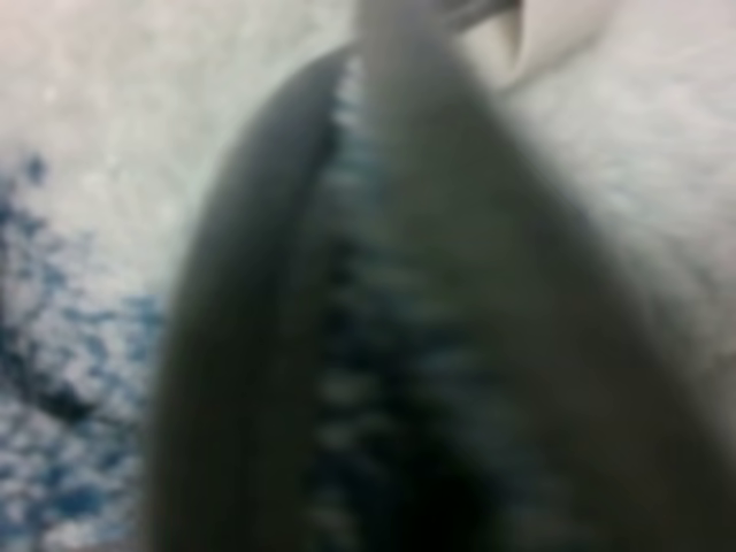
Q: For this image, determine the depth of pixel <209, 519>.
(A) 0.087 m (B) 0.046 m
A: A
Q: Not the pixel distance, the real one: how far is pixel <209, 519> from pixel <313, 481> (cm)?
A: 1.7 cm.
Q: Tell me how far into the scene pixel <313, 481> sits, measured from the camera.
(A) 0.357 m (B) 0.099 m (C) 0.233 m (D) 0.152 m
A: B
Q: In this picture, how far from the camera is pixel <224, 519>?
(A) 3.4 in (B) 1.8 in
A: A
